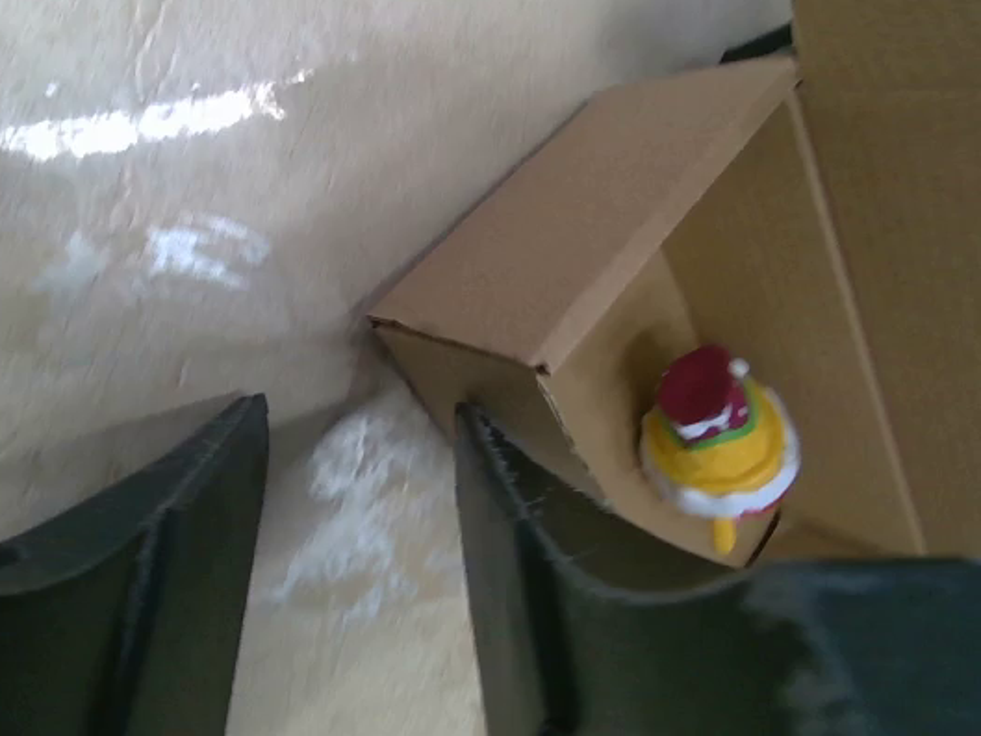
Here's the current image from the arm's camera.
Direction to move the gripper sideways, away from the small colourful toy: left.
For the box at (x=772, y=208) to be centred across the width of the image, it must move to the left.
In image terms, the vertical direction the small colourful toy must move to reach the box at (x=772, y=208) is up.
